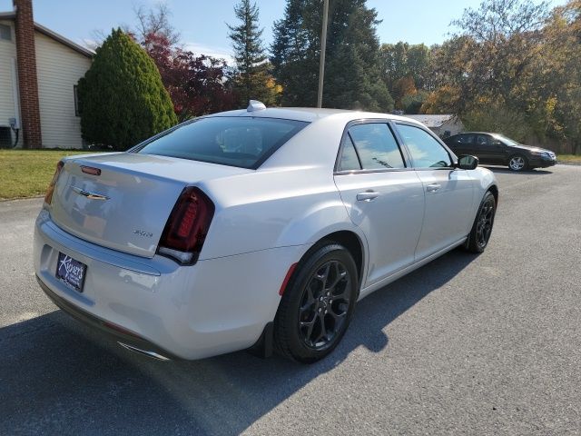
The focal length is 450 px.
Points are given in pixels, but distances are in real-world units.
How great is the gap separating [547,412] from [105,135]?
15422 millimetres

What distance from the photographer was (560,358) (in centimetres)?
298

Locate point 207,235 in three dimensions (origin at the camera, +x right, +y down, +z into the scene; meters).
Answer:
(-0.39, 0.08, 2.12)

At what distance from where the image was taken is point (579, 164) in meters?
24.1

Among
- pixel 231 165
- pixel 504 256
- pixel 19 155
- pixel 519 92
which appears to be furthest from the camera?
pixel 519 92

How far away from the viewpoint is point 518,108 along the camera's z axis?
33562 mm

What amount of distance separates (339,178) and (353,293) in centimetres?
78

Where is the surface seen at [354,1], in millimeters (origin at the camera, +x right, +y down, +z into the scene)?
(6185, -20924, 43719)

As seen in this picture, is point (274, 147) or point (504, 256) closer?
point (274, 147)

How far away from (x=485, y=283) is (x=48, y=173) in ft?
27.8

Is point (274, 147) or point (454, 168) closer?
point (274, 147)

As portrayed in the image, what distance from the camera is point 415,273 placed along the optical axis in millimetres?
4562

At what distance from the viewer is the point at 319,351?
2.80m

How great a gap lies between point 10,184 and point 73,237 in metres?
6.56

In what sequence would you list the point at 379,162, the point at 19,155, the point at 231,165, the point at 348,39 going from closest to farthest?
the point at 231,165 < the point at 379,162 < the point at 19,155 < the point at 348,39

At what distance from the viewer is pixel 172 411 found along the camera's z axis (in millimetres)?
2311

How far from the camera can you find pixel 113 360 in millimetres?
2760

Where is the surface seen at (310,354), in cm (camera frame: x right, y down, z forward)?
(12, 83, 274)

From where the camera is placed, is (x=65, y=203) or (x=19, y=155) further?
(x=19, y=155)

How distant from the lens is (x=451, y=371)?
2791 millimetres

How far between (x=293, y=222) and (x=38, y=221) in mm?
1704

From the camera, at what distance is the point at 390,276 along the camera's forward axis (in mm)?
3449

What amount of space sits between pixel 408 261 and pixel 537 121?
3649cm
